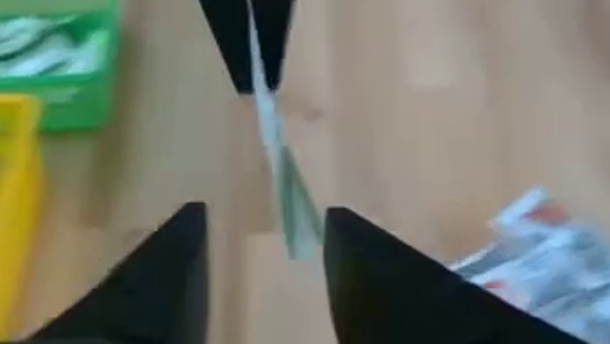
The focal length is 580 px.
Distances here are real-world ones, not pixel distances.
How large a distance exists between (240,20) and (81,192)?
201mm

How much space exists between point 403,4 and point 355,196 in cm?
14.7

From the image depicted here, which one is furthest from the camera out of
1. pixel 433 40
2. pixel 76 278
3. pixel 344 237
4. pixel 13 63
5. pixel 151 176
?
pixel 433 40

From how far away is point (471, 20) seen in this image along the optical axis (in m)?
0.373

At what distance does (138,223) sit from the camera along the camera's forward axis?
28.3 centimetres

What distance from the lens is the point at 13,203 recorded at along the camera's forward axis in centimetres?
23.0

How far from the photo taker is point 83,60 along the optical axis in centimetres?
32.9

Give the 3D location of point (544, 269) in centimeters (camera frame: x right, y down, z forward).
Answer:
(10.2, 4.1, 27.1)

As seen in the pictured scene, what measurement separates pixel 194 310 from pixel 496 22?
13.42 inches

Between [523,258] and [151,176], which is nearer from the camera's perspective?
[523,258]

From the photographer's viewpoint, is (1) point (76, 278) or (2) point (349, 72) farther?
(2) point (349, 72)

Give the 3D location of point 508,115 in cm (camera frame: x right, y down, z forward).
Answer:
(11.0, -3.2, 33.5)

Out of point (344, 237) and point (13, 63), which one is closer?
point (344, 237)

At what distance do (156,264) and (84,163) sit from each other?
0.789 feet

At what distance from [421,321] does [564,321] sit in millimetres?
221

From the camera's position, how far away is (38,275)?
0.866 ft

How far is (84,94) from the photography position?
279 mm

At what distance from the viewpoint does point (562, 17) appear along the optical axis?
37.9cm

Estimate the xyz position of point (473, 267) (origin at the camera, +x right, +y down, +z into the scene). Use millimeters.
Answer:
(74, 42, 278)

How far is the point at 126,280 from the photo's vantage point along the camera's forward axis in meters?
0.073

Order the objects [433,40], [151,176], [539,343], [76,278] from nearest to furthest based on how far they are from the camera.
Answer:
[539,343], [76,278], [151,176], [433,40]

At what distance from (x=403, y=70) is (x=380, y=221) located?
0.101 metres

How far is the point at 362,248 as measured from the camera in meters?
0.089
